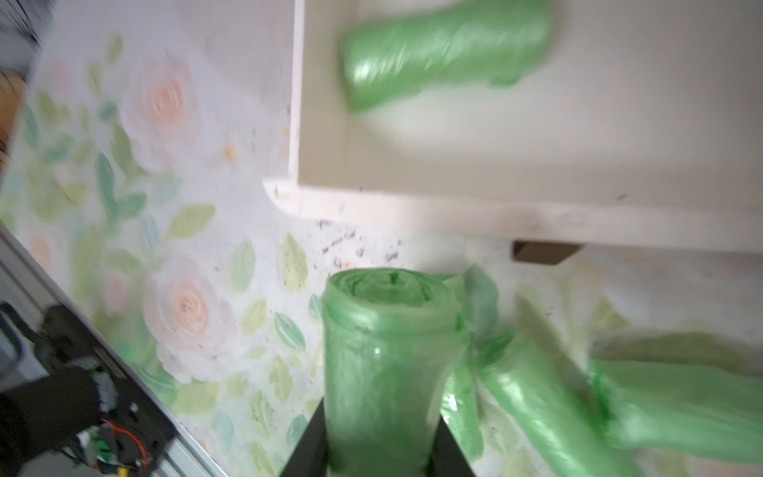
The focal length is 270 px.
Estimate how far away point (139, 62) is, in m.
0.24
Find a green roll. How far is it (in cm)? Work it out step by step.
Pixel: (445, 50)
Edges: (339, 68), (551, 31)
Size in pixels = sqrt((551 - 339)^2 + (68 - 31)^2) = 215 px
Actual size: about 10.8 cm
Distance from the camera = focal length * actual size / size in pixels = 270 * 10.8 / 215 = 13.6 cm
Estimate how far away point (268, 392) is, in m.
0.23
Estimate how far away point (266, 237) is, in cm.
21.9
